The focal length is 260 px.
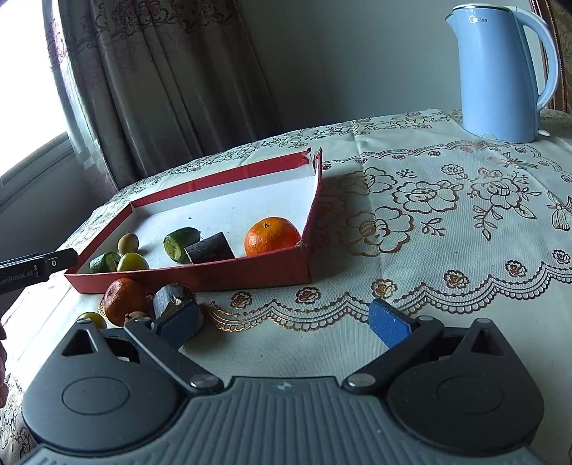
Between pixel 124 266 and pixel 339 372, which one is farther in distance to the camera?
pixel 124 266

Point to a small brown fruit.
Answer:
(128,242)

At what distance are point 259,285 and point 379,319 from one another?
0.104 metres

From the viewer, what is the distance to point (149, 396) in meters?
0.047

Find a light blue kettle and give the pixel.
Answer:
(501, 72)

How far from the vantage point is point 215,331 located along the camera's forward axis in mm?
178

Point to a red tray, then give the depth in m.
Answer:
(229, 275), 0.193 m

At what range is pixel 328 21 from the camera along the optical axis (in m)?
0.812

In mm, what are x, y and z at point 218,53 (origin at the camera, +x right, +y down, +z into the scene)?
(-288, -818, 957)

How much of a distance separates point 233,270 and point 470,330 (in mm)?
155

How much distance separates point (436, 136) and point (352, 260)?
30.4cm

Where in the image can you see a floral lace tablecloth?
(447, 222)

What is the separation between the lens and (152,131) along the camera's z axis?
778 millimetres

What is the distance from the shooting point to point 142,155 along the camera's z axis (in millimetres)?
747

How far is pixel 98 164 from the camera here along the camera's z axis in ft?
2.281

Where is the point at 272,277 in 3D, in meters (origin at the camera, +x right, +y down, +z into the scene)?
(-0.008, 0.028, 0.190)

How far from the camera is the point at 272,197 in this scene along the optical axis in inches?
12.45

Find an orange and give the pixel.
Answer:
(272, 235)

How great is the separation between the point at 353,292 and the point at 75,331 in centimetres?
15.8

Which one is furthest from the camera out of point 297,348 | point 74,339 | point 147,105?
point 147,105

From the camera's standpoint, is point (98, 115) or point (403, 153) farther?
point (98, 115)

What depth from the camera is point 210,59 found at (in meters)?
0.955
